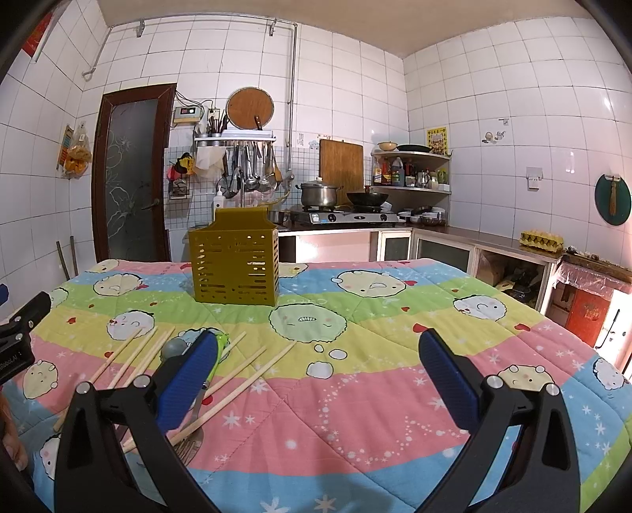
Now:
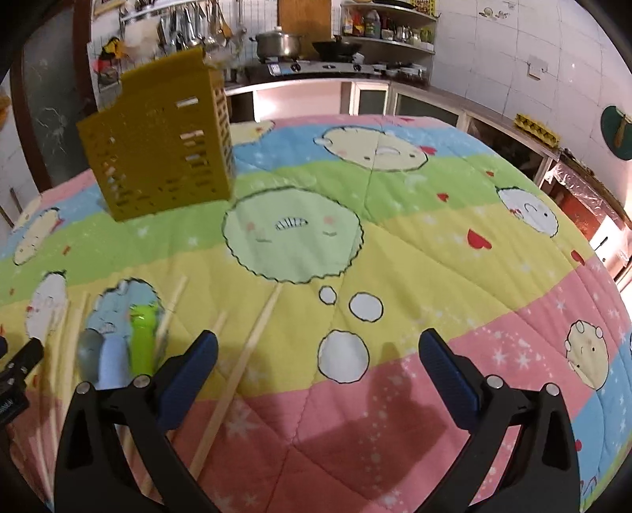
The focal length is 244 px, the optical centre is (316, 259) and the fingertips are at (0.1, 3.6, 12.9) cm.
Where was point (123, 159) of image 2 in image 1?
[210, 265]
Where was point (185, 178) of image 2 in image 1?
[249, 288]
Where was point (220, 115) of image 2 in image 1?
[274, 256]
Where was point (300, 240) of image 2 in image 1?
[310, 326]
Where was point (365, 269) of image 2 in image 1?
[342, 340]
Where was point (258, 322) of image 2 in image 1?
[280, 353]
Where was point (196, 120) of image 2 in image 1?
[261, 255]
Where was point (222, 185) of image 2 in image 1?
[270, 297]
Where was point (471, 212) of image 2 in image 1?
[423, 315]
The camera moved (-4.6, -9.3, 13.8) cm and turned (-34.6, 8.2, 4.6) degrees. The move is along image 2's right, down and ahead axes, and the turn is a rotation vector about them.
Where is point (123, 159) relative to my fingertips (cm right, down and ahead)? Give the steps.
Match in image 1: (210, 265)
Lens distortion: too large to triangulate
Depth ≈ 16.5 cm
Right of the camera ≈ -18.7 cm
Down from the camera ≈ -9.6 cm
Offset = (right, down, depth) − fingertips = (-18.7, -9.6, 16.5) − (0.1, 3.6, 12.9) = (-18.8, -13.2, 3.6) cm
Would closing now pinch that exact spot? no
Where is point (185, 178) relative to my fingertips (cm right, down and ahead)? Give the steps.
Match in image 1: (249, 288)
Lens distortion: too large to triangulate
Depth ≈ 20.2 cm
Right of the camera ≈ -12.7 cm
Down from the camera ≈ -7.8 cm
Offset = (right, down, depth) − fingertips = (-12.7, -7.8, 20.2) − (0.1, 3.6, 12.9) = (-12.8, -11.4, 7.3) cm
Would closing now pinch that exact spot? no
